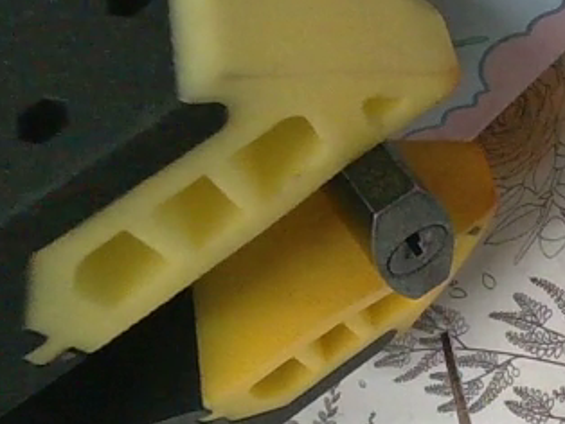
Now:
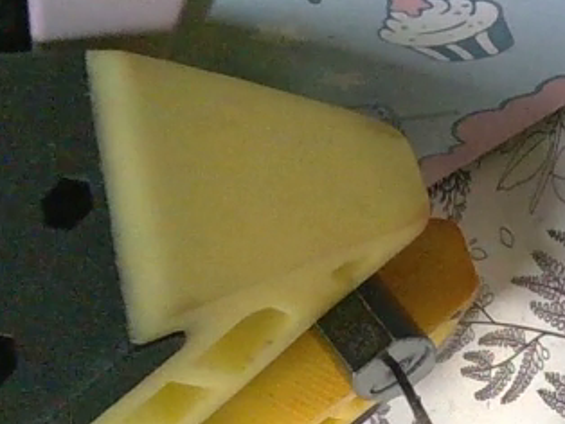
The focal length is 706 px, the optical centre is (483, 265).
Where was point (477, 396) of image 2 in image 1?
[440, 409]
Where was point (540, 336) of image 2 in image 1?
[513, 359]
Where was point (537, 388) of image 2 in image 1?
[504, 400]
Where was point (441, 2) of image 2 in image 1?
moved
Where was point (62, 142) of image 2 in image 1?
moved
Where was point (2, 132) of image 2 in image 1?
moved
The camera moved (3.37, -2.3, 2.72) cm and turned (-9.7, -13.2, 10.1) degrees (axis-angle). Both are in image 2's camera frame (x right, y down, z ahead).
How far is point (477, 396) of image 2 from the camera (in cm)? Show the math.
Same point in image 1: (440, 409)
Lens distortion: small
With the camera's turn undone = (440, 409) rotated by (9.7, 13.2, -10.1) degrees = (618, 280)
Parallax in x = 618 - 477 = 141 px
Pixels from centre = 618 - 483 = 135 px
Depth = (focal length · move right - pixels from centre · move ahead) / parallax = (706 · 3.37 - 135 · 2.72) / 141 = (2379.22 - 367.2) / 141 = 2012.02 / 141 = 14.3 cm
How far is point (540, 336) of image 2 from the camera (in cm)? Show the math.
Same point in image 1: (513, 359)
Lens distortion: small
With the camera's turn undone = (513, 359) rotated by (9.7, 13.2, -10.1) degrees = (685, 219)
Parallax in x = 685 - 540 = 145 px
Pixels from centre = 685 - 483 = 202 px
Depth = (focal length · move right - pixels from centre · move ahead) / parallax = (706 · 3.37 - 202 · 2.72) / 145 = (2379.22 - 549.44) / 145 = 1829.78 / 145 = 12.6 cm
